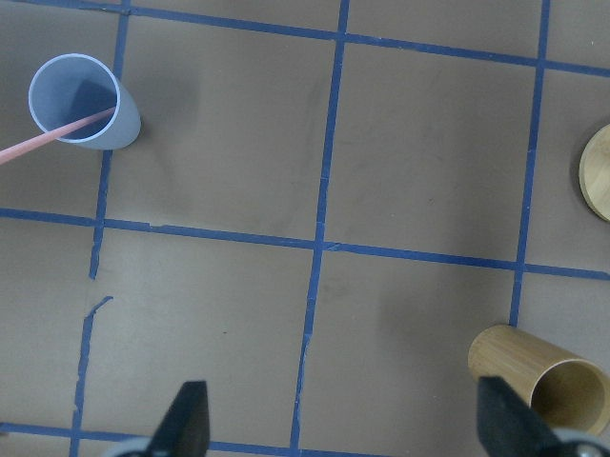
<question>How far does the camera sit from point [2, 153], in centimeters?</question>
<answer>32.8 cm</answer>
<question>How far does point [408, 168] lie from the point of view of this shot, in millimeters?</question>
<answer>512 mm</answer>
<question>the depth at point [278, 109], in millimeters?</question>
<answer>503 mm</answer>
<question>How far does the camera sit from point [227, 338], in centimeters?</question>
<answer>50.3 cm</answer>
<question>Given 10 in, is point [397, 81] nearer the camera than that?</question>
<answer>nope</answer>
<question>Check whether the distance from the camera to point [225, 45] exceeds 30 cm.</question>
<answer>yep</answer>
